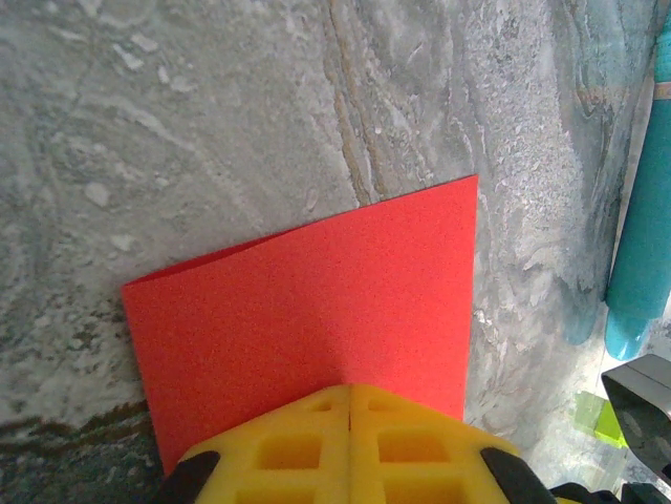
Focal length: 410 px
Is the surface at [298, 481] farther from the camera than the paper @ [315, 303]?
Answer: No.
Is the surface at [607, 248] farther from the camera than the surface at [582, 417]?
Answer: No.
Is the surface at [297, 59] farther from the camera than the surface at [557, 46]?
Answer: No.
If I'm looking through this camera, how far away is the surface at [459, 440]? [meters] Leave out the unit.
Answer: 0.066
Depth to the surface at [21, 319], please. [meters] Leave out the unit.
Answer: 0.048
